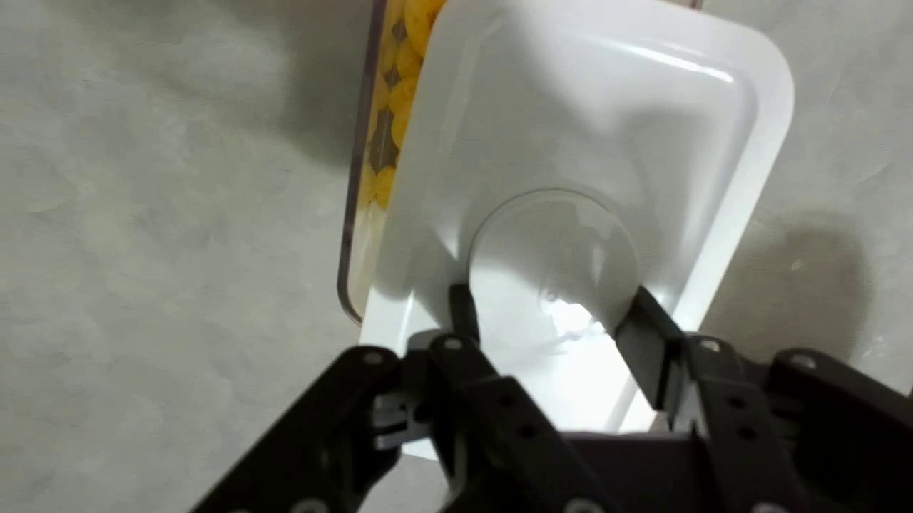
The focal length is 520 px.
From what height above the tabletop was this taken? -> 13.0 in
